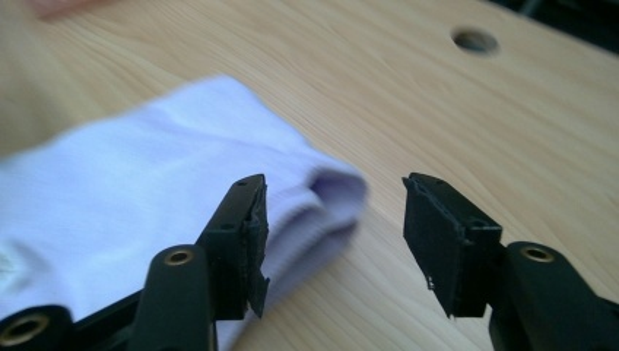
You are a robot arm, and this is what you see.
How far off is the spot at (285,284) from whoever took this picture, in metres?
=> Around 0.188 m.
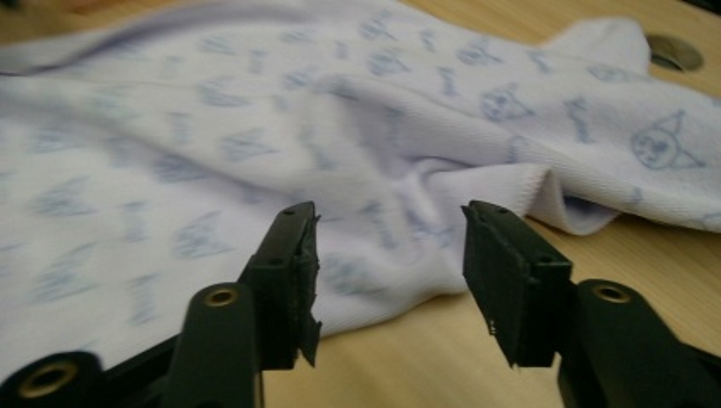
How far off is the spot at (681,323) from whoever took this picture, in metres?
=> Around 0.182 m.
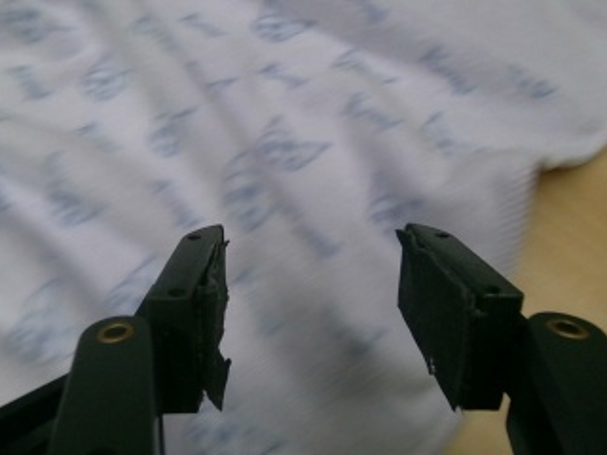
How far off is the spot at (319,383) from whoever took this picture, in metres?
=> Around 0.151 m.
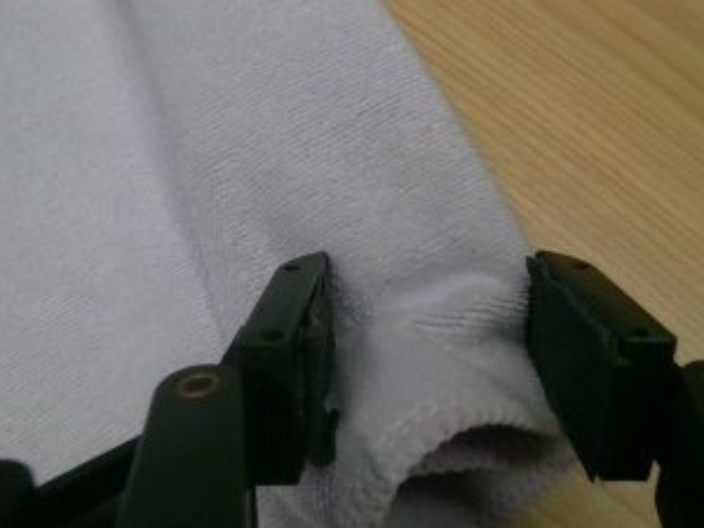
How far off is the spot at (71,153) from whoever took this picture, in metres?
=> Around 0.127 m.
